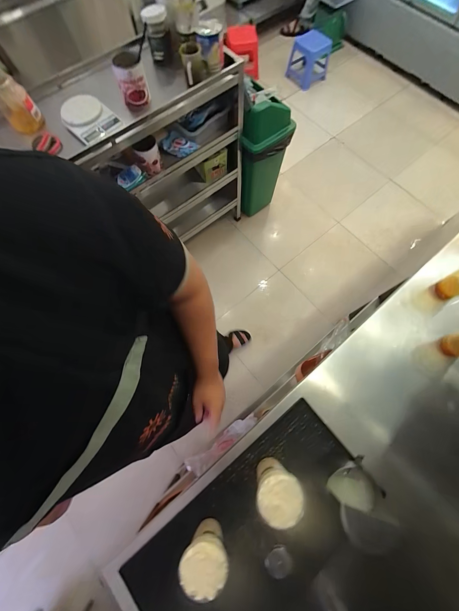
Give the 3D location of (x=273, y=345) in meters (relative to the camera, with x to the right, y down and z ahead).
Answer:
(0.276, 0.247, 1.500)

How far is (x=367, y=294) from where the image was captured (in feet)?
4.954

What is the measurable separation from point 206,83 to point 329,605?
61.31 inches

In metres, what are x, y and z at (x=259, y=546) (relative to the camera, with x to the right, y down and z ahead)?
(0.070, 0.556, 0.552)

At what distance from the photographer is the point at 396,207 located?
1.794 m

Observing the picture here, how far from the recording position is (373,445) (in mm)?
857

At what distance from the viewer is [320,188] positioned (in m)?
1.999

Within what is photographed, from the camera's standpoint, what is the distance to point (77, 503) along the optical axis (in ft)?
4.256

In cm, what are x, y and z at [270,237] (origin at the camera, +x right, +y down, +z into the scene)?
(29.7, -48.6, 173.8)

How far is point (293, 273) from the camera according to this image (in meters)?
1.652

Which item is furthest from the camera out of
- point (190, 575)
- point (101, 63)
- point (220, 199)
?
point (220, 199)

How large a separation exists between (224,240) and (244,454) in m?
1.354

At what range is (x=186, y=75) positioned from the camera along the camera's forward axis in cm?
92.4

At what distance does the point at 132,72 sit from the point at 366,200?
1737 mm

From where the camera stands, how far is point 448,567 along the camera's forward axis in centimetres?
55.9

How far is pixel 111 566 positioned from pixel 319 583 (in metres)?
0.501

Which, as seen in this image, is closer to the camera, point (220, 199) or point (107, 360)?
point (107, 360)

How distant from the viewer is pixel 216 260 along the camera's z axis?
5.564 feet

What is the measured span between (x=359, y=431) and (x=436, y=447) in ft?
0.747

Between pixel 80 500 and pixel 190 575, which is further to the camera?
pixel 80 500

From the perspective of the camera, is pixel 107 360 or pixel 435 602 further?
pixel 435 602

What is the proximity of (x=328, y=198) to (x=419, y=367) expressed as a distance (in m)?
1.710

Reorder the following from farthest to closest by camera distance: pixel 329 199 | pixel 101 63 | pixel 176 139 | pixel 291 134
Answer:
pixel 329 199 > pixel 291 134 > pixel 176 139 > pixel 101 63
